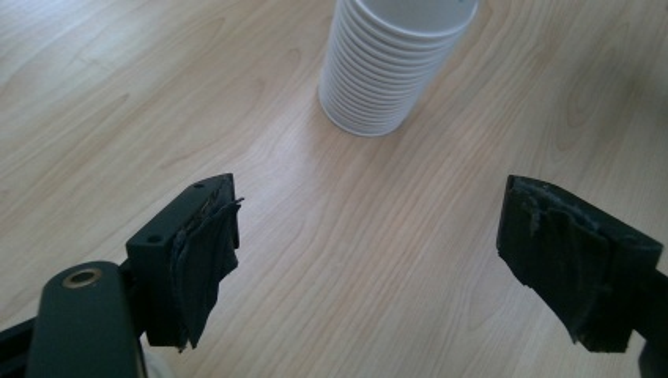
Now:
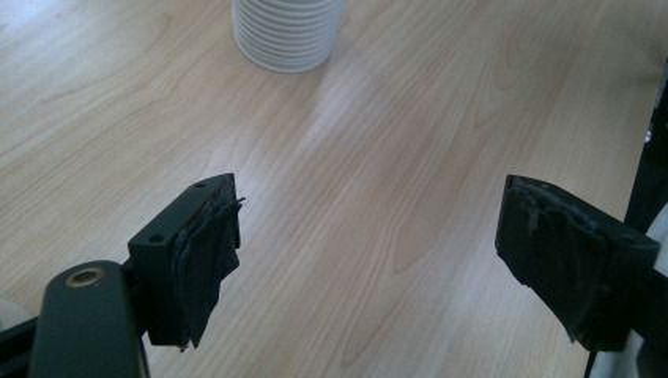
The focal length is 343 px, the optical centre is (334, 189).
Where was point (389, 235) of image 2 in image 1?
[464, 295]
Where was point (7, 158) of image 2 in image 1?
[137, 220]
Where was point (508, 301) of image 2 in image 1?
[572, 360]
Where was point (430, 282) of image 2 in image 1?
[501, 341]
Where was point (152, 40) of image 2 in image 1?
[248, 105]
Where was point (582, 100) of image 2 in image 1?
[639, 159]
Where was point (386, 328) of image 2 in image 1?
out of view
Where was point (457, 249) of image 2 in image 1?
[525, 309]
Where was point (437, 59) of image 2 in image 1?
[501, 119]
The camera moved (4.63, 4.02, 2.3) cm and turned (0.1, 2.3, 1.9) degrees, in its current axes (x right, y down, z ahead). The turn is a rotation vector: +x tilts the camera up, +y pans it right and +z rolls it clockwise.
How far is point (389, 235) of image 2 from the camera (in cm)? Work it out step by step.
Match in image 1: (464, 295)
Lens distortion: small
With the camera's turn undone = (464, 295) rotated by (-0.1, -2.3, -1.9) degrees = (452, 290)
Shift in x = 452 - 389 = 63 px
Pixels from centre = 452 - 334 = 118 px
Depth = (focal length * move right - pixels from centre * move ahead) / shift = (343 * 4.63 - 118 * 2.3) / 63 = (1588.09 - 271.4) / 63 = 1316.69 / 63 = 20.9 cm
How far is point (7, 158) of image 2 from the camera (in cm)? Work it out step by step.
Match in image 1: (137, 220)
Lens distortion: small
With the camera's turn undone = (137, 220) rotated by (-0.1, -2.3, -1.9) degrees = (119, 228)
Shift in x = 119 - 7 = 112 px
Pixels from centre = 119 - 334 = -215 px
Depth = (focal length * move right - pixels from centre * move ahead) / shift = (343 * 4.63 - (-215) * 2.3) / 112 = (1588.09 - (-494.5)) / 112 = 2082.59 / 112 = 18.6 cm
